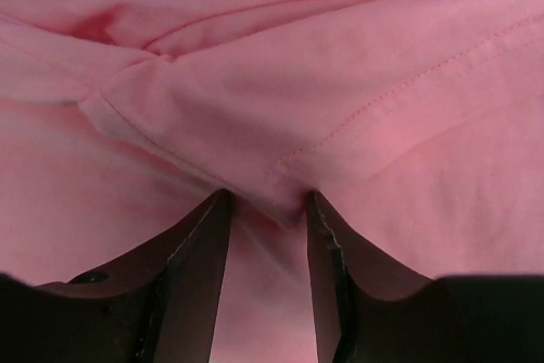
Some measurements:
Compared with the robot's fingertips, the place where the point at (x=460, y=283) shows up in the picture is lower.
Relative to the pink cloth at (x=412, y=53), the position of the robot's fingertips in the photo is lower.
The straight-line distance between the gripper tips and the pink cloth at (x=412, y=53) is 68mm.
